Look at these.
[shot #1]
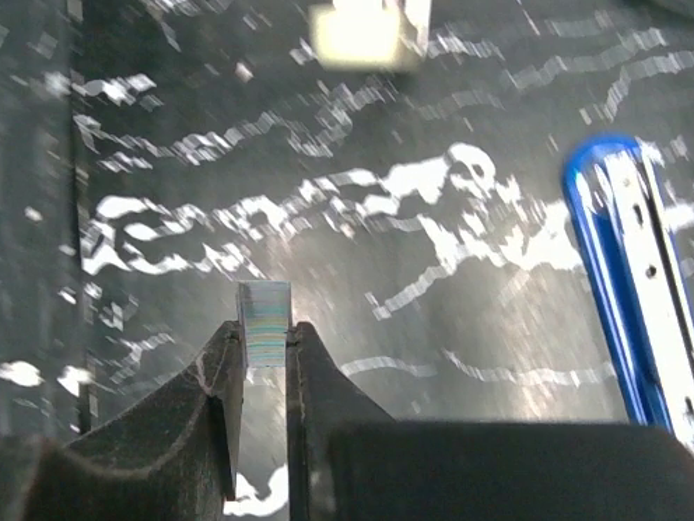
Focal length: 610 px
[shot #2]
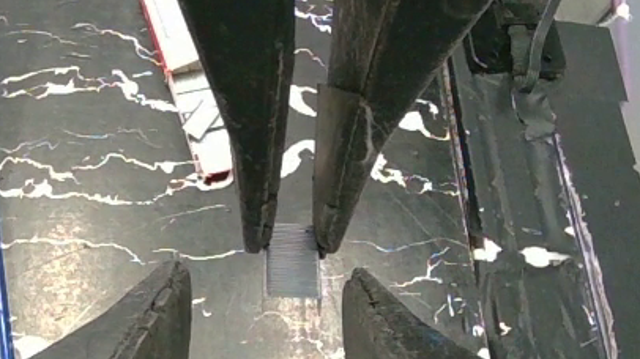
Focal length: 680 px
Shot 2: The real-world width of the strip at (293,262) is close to 0.013 metres.
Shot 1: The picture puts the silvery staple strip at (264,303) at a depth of 0.146 metres.
